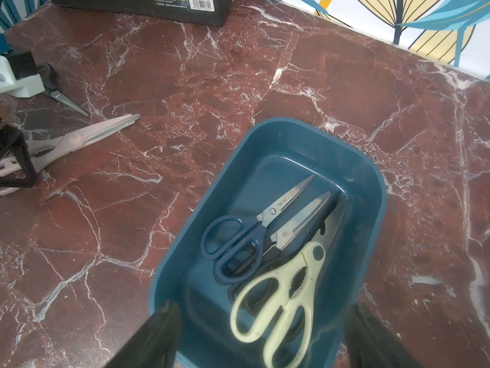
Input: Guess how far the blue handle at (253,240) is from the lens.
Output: 264 millimetres
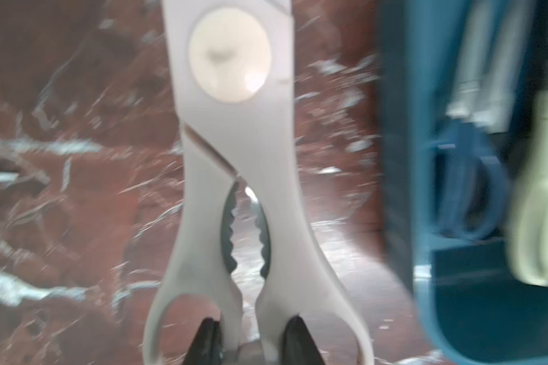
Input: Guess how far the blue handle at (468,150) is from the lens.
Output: 182 millimetres
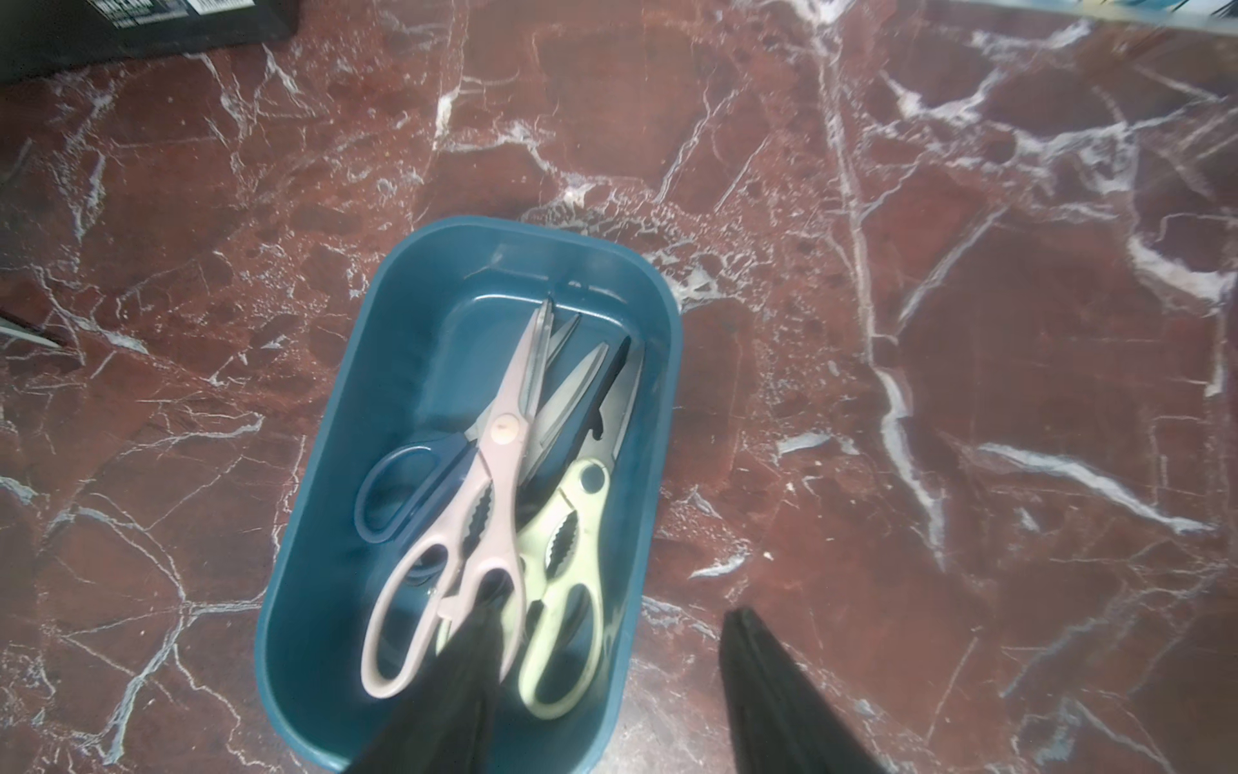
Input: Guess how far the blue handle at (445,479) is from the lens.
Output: 241 millimetres
